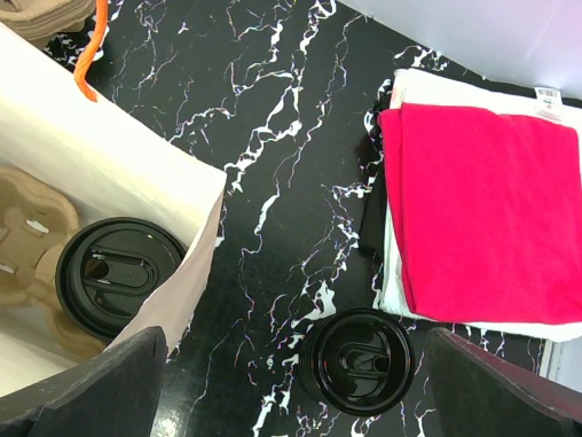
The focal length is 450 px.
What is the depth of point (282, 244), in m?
0.458
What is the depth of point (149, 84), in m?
0.459
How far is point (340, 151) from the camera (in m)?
0.495
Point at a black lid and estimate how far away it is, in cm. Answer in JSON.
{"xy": [118, 258], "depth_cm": 29.7}
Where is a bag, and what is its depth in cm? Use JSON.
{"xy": [6, 108], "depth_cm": 24.2}
